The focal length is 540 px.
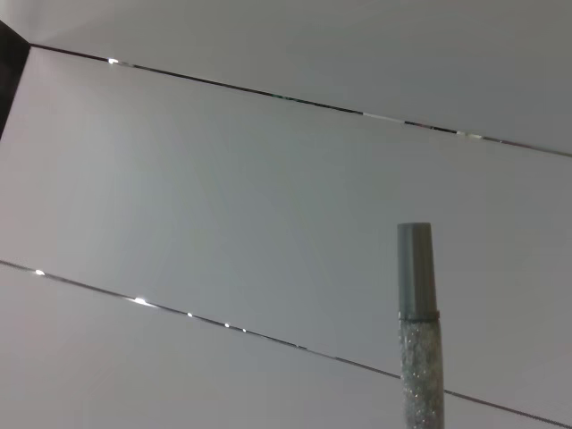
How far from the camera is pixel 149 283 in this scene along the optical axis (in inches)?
36.01

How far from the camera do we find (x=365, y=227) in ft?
2.89

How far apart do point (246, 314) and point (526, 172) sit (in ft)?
1.64

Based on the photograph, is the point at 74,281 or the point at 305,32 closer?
the point at 305,32

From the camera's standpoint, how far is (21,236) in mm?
956

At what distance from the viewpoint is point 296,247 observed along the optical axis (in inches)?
35.10

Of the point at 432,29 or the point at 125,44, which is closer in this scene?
the point at 432,29

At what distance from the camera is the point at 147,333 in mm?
902

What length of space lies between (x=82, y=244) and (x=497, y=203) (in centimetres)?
69.2

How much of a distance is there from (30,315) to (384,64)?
0.71m

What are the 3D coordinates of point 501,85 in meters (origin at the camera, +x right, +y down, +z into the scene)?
(0.286, -0.178, 0.746)

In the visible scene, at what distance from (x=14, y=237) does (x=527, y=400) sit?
2.895 ft

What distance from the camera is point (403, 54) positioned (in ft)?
2.47

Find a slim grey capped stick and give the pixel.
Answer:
(418,340)

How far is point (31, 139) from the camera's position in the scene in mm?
974

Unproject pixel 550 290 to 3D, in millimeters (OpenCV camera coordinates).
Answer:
(393, 114, 830)

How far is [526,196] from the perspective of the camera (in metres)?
0.85
